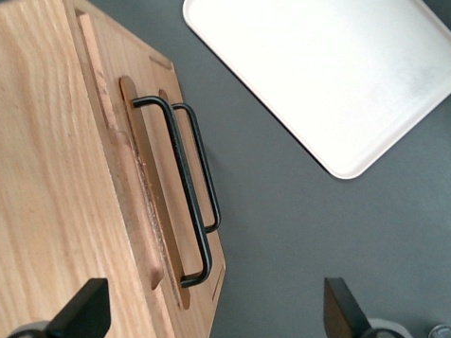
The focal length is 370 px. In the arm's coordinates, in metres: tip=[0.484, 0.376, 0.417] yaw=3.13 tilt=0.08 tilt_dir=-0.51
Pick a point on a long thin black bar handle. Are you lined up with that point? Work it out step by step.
Long thin black bar handle: pixel (191, 279)
Spot straight below the gripper: (249, 167)
Gap right in the image ≈ -0.040 m
Gap up in the image ≈ -0.064 m
Image right, in the arm's axes = (cos(yaw), sin(yaw)) = (cos(3.13), sin(3.13)) = (-1.000, 0.012)
Image up, in the arm's axes = (-sin(yaw), cos(yaw)) = (-0.012, -1.000)
Move = gap right * image right + gap up * image up = -0.040 * (-1.000, 0.012) + (-0.064) * (-0.012, -1.000) = (0.041, 0.064) m
Goal = tip + move = (0.484, 0.376) + (0.041, 0.064) = (0.525, 0.440) m
Length of the move = sqrt(0.041^2 + 0.064^2) = 0.076 m
Lined up (within 0.02 m)? 0.076 >= 0.02, so no
